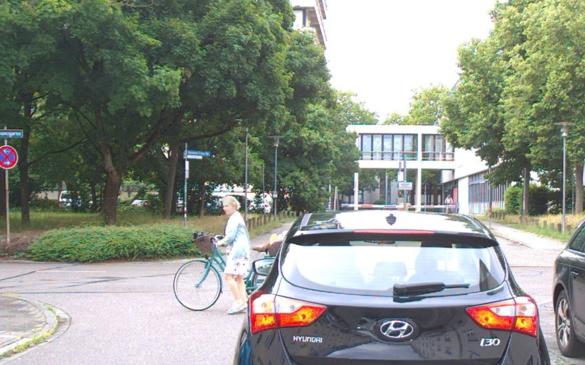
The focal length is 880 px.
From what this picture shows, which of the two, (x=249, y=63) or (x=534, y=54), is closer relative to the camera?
(x=249, y=63)

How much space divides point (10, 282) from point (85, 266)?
4.73 m

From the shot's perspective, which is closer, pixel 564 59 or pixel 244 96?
pixel 244 96

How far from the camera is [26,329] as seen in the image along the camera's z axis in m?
11.4

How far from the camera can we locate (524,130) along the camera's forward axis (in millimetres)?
42756

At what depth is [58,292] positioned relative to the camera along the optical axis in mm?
15779

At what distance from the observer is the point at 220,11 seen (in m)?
29.8

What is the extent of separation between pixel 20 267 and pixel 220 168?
88.9ft

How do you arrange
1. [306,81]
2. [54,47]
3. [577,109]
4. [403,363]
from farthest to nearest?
[577,109] > [306,81] > [54,47] > [403,363]

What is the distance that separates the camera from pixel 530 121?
42443 millimetres

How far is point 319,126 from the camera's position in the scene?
6000cm

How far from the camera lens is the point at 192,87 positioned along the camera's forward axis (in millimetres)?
29305

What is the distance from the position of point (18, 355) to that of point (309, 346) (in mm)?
6195

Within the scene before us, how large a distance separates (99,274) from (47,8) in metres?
7.21

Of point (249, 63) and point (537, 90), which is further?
point (537, 90)

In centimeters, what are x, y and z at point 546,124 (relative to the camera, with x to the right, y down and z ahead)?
(1221, -269, 4159)

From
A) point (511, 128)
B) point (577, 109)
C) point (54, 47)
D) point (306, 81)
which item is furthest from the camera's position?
point (511, 128)

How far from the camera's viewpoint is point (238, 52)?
28494 mm

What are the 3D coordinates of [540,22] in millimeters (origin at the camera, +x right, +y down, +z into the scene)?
(12159, -7523, 42474)

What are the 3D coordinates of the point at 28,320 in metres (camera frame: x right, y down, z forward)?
(-3.61, 1.81, 12.40)

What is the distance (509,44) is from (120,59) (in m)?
28.5

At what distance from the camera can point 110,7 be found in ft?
79.1

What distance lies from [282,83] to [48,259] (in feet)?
34.1
